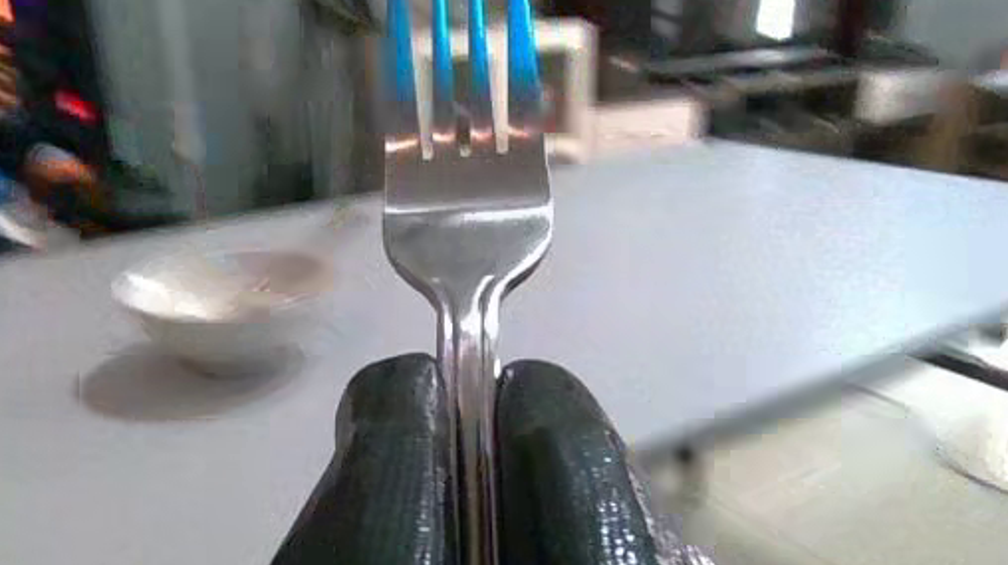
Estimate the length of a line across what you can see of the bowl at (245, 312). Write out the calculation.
Real size ≈ 11.6 cm
Edge pixels: (135, 317), (319, 309)
Size in pixels = √((319 − 135)² + (317 − 309)²) = 184 px
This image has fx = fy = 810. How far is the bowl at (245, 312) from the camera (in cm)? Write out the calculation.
Distance = focal length × real size / size in pixels = 810 × 11.6 / 184 = 51.1 cm
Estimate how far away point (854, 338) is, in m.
0.55
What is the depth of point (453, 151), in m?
0.13
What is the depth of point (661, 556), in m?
0.06
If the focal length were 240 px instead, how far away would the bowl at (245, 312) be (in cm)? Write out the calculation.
Distance = focal length × real size / size in pixels = 240 × 11.6 / 184 = 15.1 cm
